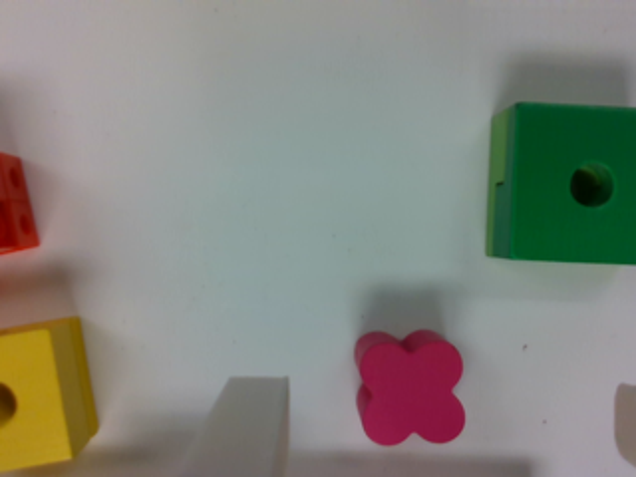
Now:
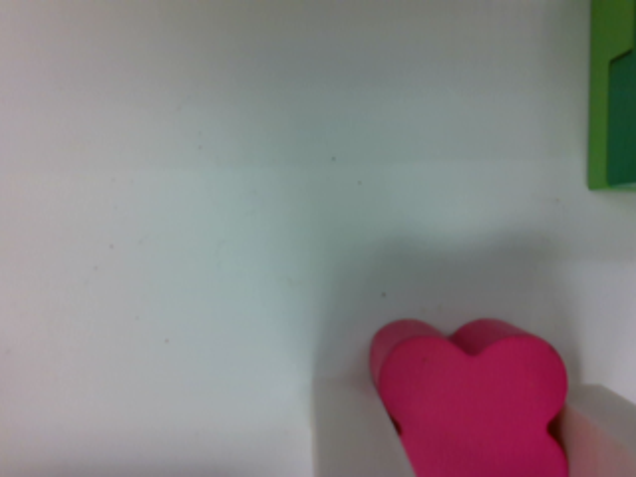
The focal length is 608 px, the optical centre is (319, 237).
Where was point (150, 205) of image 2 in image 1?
[225, 261]
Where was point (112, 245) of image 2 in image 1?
[203, 284]
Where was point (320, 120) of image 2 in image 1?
[326, 212]
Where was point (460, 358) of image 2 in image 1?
[400, 354]
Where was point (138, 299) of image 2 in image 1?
[217, 315]
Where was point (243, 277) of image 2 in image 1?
[279, 304]
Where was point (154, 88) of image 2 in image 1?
[229, 193]
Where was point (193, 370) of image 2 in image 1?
[249, 358]
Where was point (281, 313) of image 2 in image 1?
[301, 325]
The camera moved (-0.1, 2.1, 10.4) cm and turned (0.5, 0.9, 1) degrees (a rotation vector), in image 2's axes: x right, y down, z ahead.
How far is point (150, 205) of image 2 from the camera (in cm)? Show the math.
Same point in image 1: (225, 261)
Lens distortion: small
With the camera's turn undone = (225, 261) rotated by (-0.5, -0.9, -1) degrees = (216, 268)
Shift in x = 216 - 150 = 66 px
Pixels from centre = 216 - 319 = -103 px
Depth = (focal length * move right - pixels from centre * move ahead) / shift = (608 * (-0.1) - (-103) * 10.4) / 66 = (-60.8 - (-1071.2)) / 66 = 1010.4 / 66 = 15.3 cm
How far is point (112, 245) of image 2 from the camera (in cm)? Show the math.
Same point in image 1: (203, 284)
Lens distortion: small
With the camera's turn undone = (203, 284) rotated by (-0.5, -0.9, -1) degrees = (194, 292)
Shift in x = 194 - 112 = 82 px
Pixels from centre = 194 - 319 = -125 px
Depth = (focal length * move right - pixels from centre * move ahead) / shift = (608 * (-0.1) - (-125) * 10.4) / 82 = (-60.8 - (-1300)) / 82 = 1239.2 / 82 = 15.1 cm
